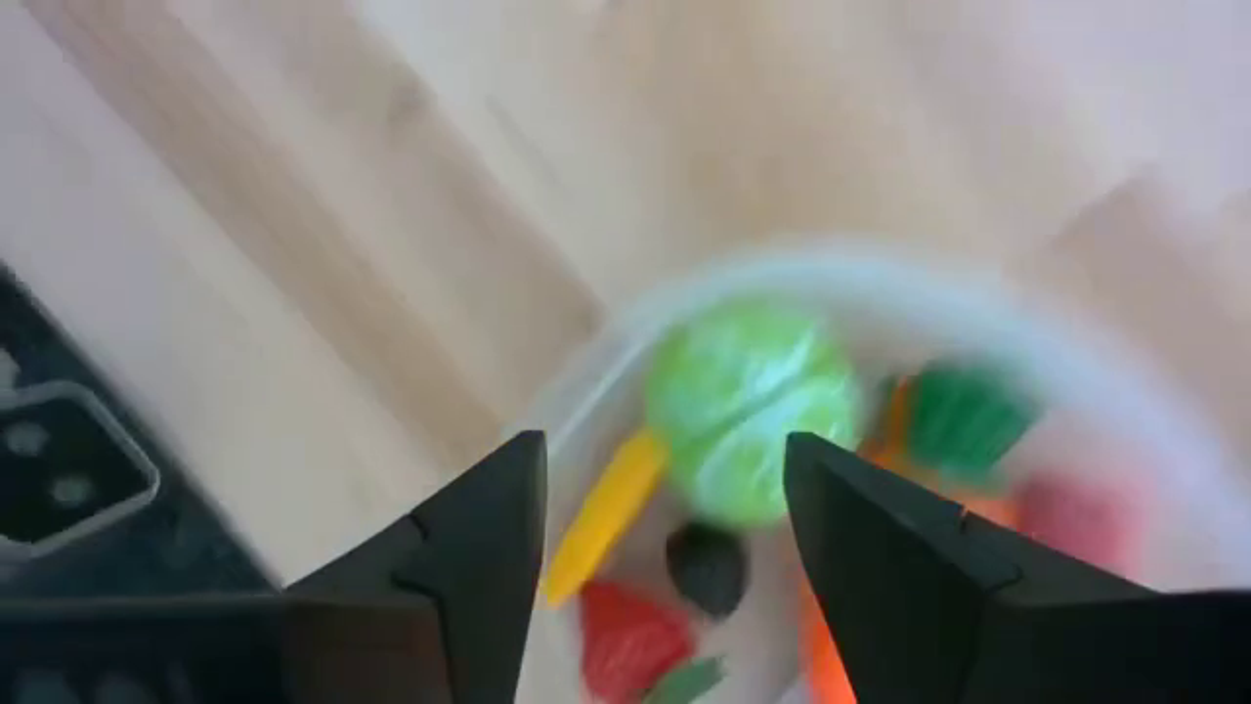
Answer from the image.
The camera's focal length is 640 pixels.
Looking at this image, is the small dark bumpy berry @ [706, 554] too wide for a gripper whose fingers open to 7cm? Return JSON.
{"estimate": false}
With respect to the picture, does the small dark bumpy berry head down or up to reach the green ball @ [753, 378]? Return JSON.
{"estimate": "up"}
